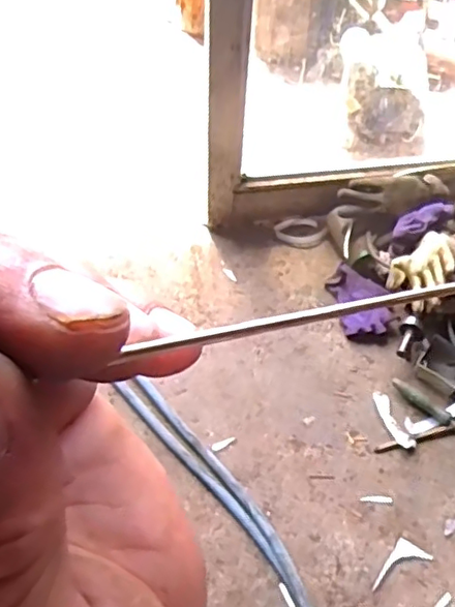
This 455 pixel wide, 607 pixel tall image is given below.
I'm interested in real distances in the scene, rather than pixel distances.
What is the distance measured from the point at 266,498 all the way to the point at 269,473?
1.57 inches

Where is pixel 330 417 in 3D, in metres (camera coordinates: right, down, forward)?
(0.160, 0.177, 0.970)

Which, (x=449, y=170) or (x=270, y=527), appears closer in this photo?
(x=270, y=527)

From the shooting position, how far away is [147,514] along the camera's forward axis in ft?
0.47

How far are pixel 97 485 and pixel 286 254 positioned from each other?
1007mm

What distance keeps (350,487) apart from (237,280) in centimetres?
39.5

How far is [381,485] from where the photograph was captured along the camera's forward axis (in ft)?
3.01

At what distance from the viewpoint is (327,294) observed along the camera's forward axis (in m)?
1.09

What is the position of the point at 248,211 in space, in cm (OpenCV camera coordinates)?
(3.9, -16.8, 112.0)

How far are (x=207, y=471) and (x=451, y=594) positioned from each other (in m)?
0.36

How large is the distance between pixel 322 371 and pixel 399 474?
0.19 meters

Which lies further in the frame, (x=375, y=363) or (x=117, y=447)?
(x=375, y=363)

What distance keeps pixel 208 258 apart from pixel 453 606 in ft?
2.15

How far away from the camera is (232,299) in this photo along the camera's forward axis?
1086 millimetres

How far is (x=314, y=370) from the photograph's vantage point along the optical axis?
3.304 ft

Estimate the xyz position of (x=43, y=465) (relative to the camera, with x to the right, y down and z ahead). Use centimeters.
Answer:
(-3.6, 3.2, 12.4)

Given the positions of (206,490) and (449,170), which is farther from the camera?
(449,170)

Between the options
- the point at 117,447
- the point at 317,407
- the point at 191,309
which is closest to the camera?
the point at 117,447

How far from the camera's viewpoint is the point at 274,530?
86.3 centimetres

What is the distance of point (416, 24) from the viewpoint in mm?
1341

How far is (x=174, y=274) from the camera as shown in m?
1.11

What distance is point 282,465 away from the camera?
931mm

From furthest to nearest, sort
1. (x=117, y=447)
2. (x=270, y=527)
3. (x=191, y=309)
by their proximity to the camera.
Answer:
(x=191, y=309) → (x=270, y=527) → (x=117, y=447)
